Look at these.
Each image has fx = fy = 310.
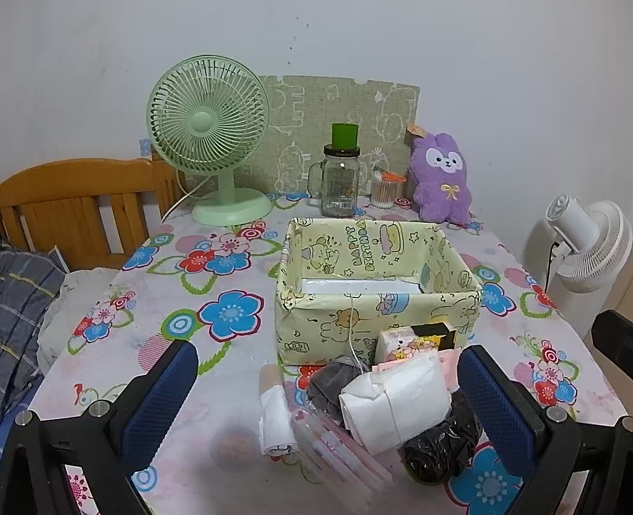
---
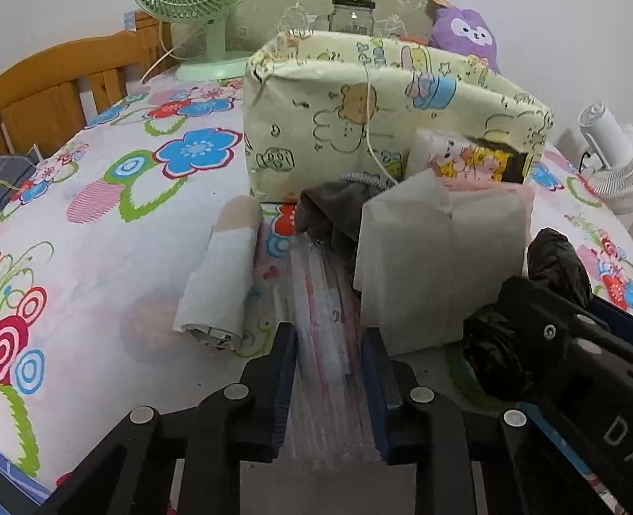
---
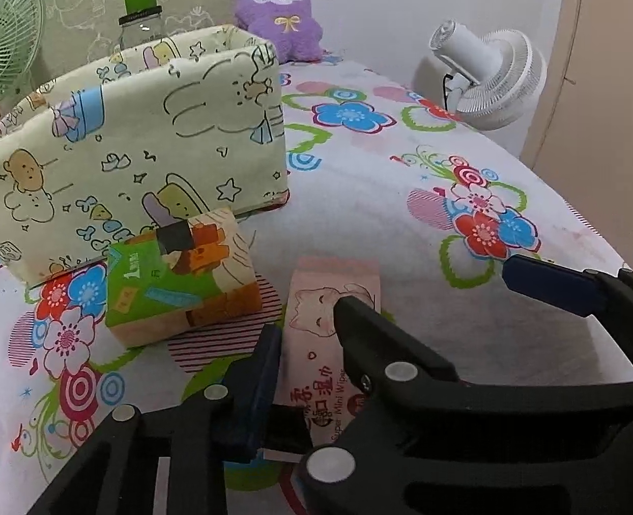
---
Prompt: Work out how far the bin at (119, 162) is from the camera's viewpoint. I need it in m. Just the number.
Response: 0.123

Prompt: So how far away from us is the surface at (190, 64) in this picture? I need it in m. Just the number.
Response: 0.108

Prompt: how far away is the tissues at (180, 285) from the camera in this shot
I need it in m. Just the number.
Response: 0.124

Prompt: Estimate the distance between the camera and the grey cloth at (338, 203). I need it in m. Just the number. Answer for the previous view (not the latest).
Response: 0.144

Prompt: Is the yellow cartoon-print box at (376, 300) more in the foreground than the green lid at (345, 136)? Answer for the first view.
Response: yes

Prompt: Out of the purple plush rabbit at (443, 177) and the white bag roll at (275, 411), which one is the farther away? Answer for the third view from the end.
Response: purple plush rabbit

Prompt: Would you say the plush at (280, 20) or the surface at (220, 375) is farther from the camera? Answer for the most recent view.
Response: plush at (280, 20)

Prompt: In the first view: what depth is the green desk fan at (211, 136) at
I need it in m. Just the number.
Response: 0.466

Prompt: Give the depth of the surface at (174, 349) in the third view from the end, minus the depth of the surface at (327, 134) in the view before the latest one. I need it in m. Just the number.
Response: -0.070

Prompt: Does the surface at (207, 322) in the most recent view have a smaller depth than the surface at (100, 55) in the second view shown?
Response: yes

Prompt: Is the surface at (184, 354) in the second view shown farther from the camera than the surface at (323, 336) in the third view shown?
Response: yes

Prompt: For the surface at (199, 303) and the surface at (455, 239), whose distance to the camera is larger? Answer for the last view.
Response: surface at (455, 239)

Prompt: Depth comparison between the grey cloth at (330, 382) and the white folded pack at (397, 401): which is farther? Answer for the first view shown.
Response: grey cloth

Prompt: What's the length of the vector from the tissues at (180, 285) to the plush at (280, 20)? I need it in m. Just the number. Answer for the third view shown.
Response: 0.482

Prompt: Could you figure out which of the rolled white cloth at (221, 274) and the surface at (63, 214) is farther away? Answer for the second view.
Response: surface at (63, 214)

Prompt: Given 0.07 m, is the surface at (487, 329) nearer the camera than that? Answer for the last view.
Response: no

